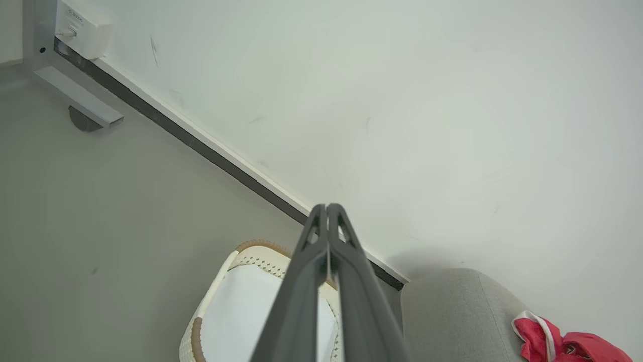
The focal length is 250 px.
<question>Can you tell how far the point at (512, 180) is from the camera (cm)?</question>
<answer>59.6 cm.</answer>
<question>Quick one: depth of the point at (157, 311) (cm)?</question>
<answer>42.1 cm.</answer>
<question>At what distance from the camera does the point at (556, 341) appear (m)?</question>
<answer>0.458 m.</answer>
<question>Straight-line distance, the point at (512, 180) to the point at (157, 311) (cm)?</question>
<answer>82.1 cm.</answer>
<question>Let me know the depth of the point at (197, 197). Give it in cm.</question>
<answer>60.4 cm.</answer>
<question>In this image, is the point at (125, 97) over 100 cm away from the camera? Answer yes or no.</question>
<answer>No.</answer>
